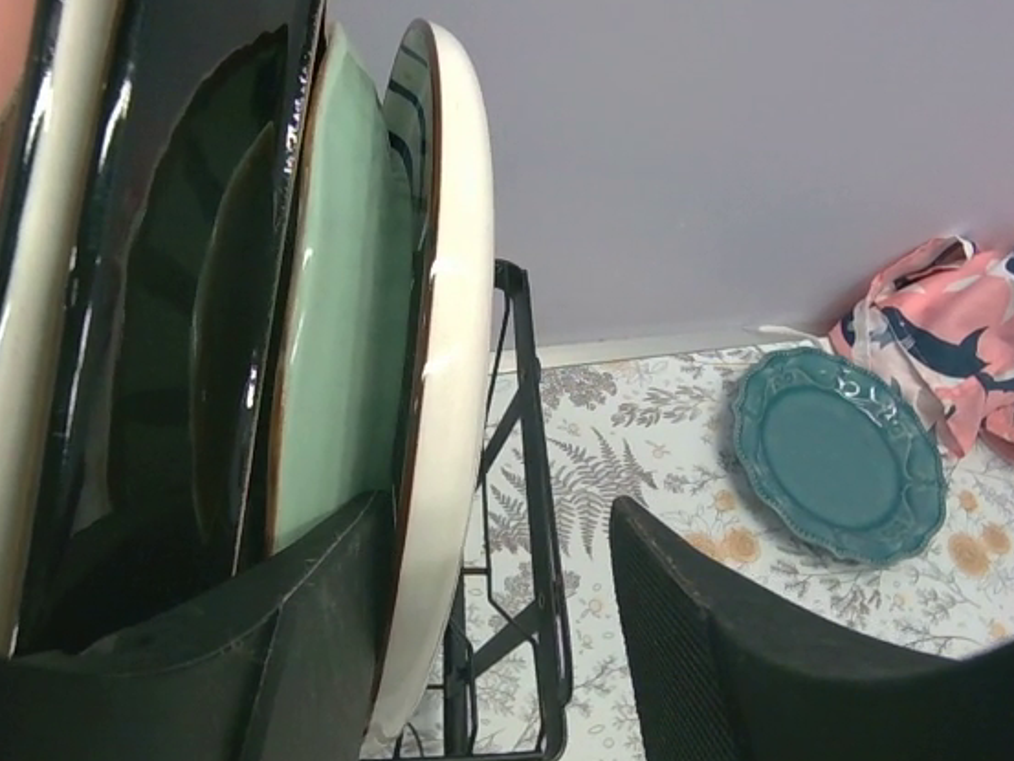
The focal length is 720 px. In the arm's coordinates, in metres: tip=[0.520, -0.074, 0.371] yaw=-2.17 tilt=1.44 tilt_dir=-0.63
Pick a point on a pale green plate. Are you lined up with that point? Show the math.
Pale green plate: pixel (343, 378)
Where the gripper would land if it went straight down: (354, 744)
Offset right in the image ≈ -0.034 m
Offset up in the image ≈ 0.011 m
Image right, in the arm's axes = (cos(yaw), sin(yaw)) = (cos(-2.17), sin(-2.17)) = (-0.564, -0.826)
Image up, in the arm's axes = (-sin(yaw), cos(yaw)) = (0.826, -0.564)
Move = offset right × image right + offset up × image up = -0.034 × (-0.564, -0.826) + 0.011 × (0.826, -0.564) = (0.028, 0.022) m
Goal = tip + move = (0.520, -0.074) + (0.028, 0.022) = (0.548, -0.052) m
Length of the move = √(0.028² + 0.022²) = 0.036 m
Lined up (within 0.02 m)? 0.036 ≥ 0.02, so no
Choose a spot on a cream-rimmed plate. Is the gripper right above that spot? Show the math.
Cream-rimmed plate: pixel (453, 341)
Where the gripper would land if it went straight down: (354, 744)
Offset right in the image ≈ -0.016 m, ignoring height (the point only appears right of the landing spot because of the viewpoint)
Offset up in the image ≈ 0.012 m
Image right, in the arm's axes = (cos(yaw), sin(yaw)) = (cos(-2.17), sin(-2.17)) = (-0.564, -0.826)
Image up, in the arm's axes = (-sin(yaw), cos(yaw)) = (0.826, -0.564)
Move = offset right × image right + offset up × image up = -0.016 × (-0.564, -0.826) + 0.012 × (0.826, -0.564) = (0.019, 0.006) m
Goal = tip + move = (0.520, -0.074) + (0.019, 0.006) = (0.539, -0.068) m
Length of the move = √(0.019² + 0.006²) = 0.01992 m
Lined up (within 0.02 m)? 0.01992 < 0.02, so yes
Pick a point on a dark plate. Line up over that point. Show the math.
Dark plate: pixel (206, 341)
Where the gripper would land if it went straight down: (354, 744)
Offset right in the image ≈ -0.056 m
Offset up in the image ≈ 0.005 m
Image right, in the arm's axes = (cos(yaw), sin(yaw)) = (cos(-2.17), sin(-2.17)) = (-0.564, -0.826)
Image up, in the arm's axes = (-sin(yaw), cos(yaw)) = (0.826, -0.564)
Move = offset right × image right + offset up × image up = -0.056 × (-0.564, -0.826) + 0.005 × (0.826, -0.564) = (0.036, 0.043) m
Goal = tip + move = (0.520, -0.074) + (0.036, 0.043) = (0.556, -0.031) m
Length of the move = √(0.036² + 0.043²) = 0.056 m
Lined up to begin with (within 0.02 m)? 0.056 ≥ 0.02, so no
